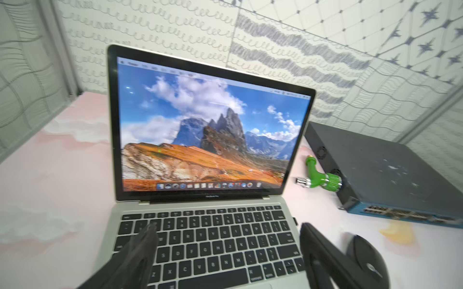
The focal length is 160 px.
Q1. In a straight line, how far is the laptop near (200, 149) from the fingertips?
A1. 16.5 cm.

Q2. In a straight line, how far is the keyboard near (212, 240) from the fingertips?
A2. 18.0 cm.

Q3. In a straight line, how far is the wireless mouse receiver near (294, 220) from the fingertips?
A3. 27.2 cm.

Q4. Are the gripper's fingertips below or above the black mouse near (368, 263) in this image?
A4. Above.

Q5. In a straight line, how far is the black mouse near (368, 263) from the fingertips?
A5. 33.9 cm.

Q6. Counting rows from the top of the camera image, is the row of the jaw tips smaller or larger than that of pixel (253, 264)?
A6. Smaller.

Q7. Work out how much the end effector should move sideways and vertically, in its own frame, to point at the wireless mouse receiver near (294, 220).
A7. Right by 12.9 cm, then down by 18.5 cm.

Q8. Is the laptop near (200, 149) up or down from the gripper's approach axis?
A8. Down.

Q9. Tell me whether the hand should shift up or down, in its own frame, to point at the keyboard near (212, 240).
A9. Down.

